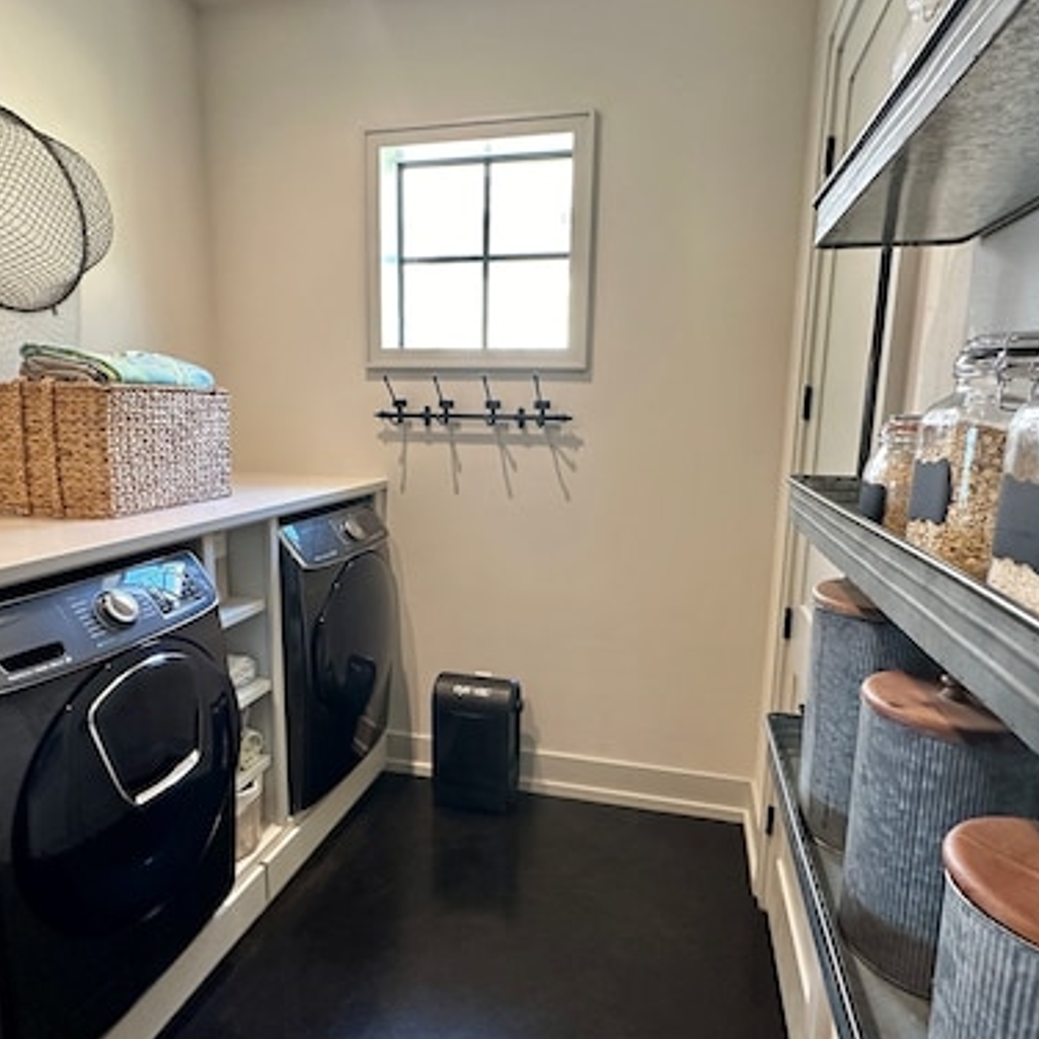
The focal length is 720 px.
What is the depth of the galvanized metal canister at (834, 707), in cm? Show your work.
Endpoints: (853, 584), (831, 849)
Actual size ≈ 32.9 cm
Apparent size = √((853 - 831)² + (849 - 584)²) = 266 px
Depth = focal length × actual size / apparent size = 720 × 32.9 / 266 = 89.1 cm
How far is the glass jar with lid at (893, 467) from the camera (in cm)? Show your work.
Endpoints: (912, 414), (896, 535)
Actual size ≈ 13.5 cm
Apparent size = √((912 - 896)² + (535 - 414)²) = 122 px
Depth = focal length × actual size / apparent size = 720 × 13.5 / 122 = 79.7 cm
